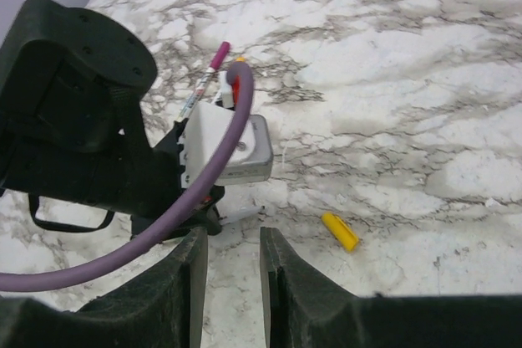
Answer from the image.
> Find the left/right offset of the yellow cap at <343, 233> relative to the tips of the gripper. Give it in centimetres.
My estimate is 9.0 cm to the right.
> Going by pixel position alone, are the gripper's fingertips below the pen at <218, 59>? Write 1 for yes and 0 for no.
1.
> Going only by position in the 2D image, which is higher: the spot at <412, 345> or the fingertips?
The fingertips are higher in the 2D image.
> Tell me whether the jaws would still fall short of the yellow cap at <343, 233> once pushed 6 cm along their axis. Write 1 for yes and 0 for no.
1
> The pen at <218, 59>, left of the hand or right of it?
Easy: left.
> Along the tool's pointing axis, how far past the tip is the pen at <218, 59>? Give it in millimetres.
Around 354 mm to go.
